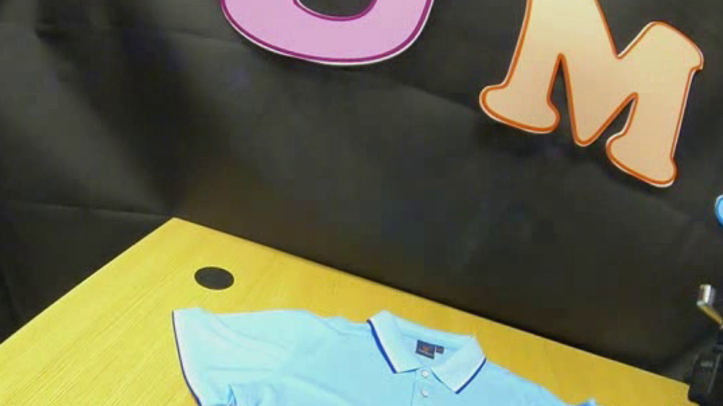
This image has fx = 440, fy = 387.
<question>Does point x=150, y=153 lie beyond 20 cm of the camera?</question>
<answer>yep</answer>
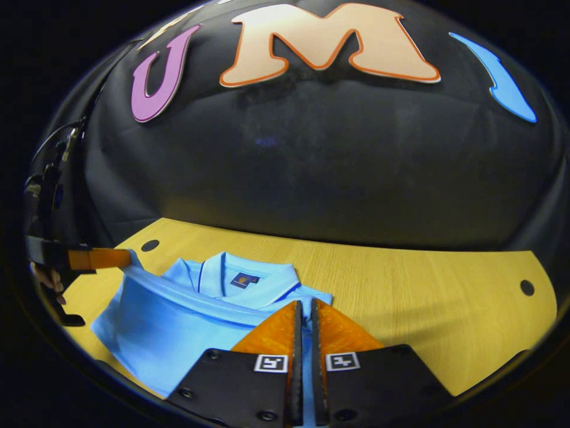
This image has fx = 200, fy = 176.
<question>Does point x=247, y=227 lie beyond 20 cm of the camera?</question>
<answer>yep</answer>
